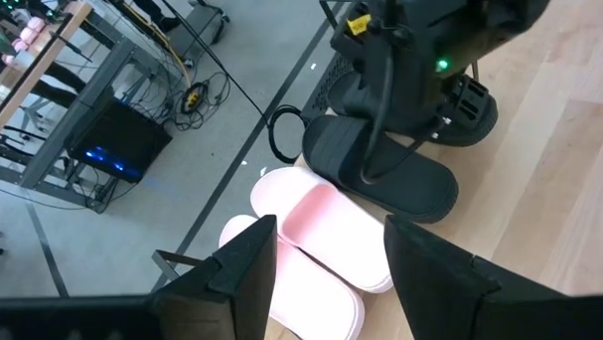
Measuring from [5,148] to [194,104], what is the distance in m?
1.272

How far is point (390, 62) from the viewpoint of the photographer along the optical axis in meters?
0.228

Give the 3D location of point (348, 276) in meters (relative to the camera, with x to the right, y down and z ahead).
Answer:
(0.052, 0.120, 0.358)

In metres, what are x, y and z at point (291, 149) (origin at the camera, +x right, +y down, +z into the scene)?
(-0.053, -0.108, 1.724)

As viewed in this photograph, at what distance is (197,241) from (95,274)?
0.927m

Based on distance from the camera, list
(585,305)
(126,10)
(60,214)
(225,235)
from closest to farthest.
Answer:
(585,305) → (225,235) → (126,10) → (60,214)

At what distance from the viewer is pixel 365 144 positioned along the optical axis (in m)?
0.415

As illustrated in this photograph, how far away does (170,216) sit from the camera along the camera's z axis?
206.8cm

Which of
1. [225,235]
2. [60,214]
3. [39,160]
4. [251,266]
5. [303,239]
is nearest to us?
[251,266]

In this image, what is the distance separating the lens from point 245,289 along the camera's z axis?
6.6 centimetres

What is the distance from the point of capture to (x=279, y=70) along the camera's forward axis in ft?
7.110

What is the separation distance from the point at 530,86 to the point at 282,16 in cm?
229.9

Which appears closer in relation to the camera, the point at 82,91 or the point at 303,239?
the point at 303,239

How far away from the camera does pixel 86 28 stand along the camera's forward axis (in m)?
2.179

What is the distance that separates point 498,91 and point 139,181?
2.466 m

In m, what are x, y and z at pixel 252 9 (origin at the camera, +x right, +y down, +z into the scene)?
(-0.405, -1.331, 2.683)

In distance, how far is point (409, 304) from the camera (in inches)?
3.40

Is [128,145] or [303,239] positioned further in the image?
[128,145]

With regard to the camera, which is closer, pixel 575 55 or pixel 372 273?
pixel 372 273

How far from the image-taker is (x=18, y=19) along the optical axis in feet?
7.193

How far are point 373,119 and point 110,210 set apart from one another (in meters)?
2.576

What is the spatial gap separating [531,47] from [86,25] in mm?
2579

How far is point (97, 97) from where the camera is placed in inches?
86.66
